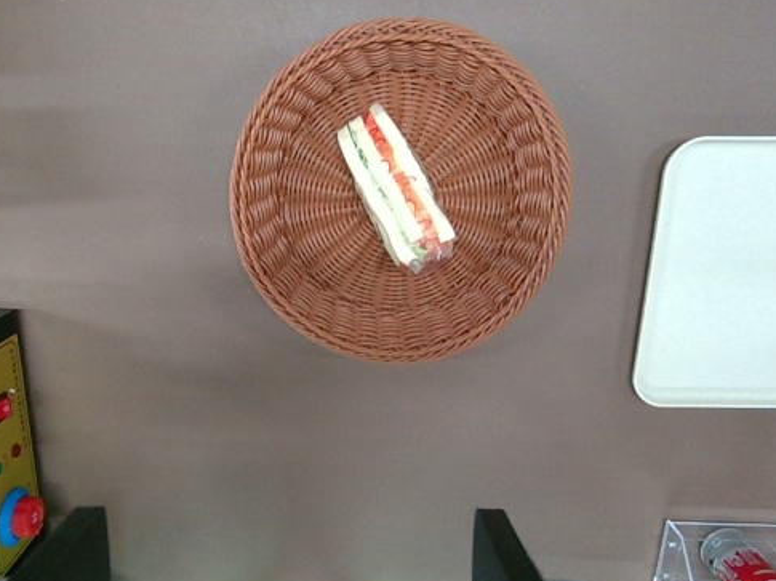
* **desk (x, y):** (144, 23)
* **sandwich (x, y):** (397, 189)
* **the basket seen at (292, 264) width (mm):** 289
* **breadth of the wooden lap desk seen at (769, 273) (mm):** no wooden lap desk in this image
